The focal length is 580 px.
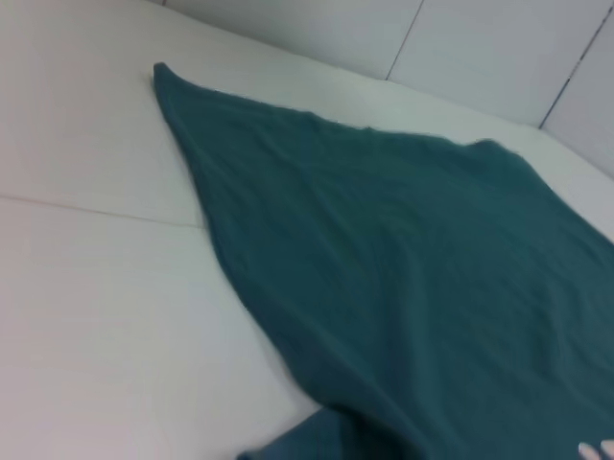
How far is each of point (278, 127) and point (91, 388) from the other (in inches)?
15.34

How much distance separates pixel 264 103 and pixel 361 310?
1.110 feet

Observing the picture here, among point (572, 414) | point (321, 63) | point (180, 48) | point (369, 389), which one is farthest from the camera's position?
point (321, 63)

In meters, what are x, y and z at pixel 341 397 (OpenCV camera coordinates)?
(0.019, 0.077, 0.276)

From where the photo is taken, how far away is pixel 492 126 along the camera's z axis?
3.398 ft

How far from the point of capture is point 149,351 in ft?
0.885

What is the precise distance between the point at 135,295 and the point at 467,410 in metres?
0.182

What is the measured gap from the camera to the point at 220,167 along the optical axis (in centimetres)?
46.1

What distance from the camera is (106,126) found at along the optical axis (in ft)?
1.483

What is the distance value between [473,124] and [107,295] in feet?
2.699

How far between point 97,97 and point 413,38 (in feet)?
2.130

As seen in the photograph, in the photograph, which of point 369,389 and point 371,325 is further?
point 371,325

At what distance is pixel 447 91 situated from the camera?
1.064 metres

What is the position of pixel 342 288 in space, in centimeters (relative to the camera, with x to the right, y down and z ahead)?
(2.6, 3.5, 37.1)

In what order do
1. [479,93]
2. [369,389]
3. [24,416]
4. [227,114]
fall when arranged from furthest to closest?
[479,93]
[227,114]
[369,389]
[24,416]

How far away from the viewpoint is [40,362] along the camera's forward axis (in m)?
0.242

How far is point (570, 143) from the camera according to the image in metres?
1.120

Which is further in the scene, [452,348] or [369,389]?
[452,348]

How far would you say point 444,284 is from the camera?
1.407ft

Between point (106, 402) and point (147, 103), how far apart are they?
13.55 inches

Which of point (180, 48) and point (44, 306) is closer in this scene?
point (44, 306)

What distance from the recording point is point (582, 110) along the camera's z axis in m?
1.105

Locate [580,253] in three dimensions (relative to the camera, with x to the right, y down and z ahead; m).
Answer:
(0.287, 0.020, 0.607)
